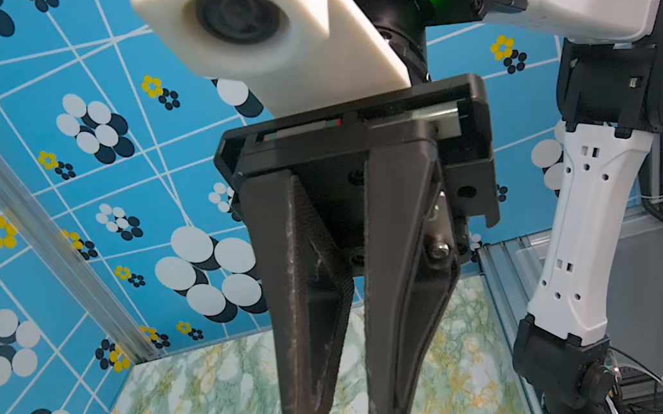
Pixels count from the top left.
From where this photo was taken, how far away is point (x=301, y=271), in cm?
Roughly 13.4 centimeters.
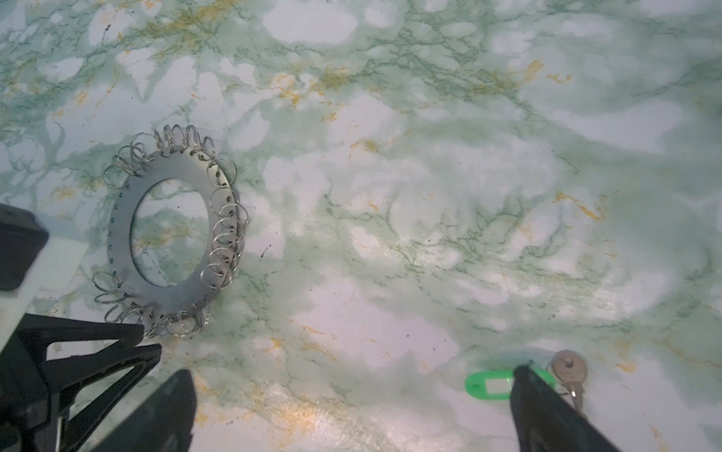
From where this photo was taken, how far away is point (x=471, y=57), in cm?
Roughly 23.4 centimeters.
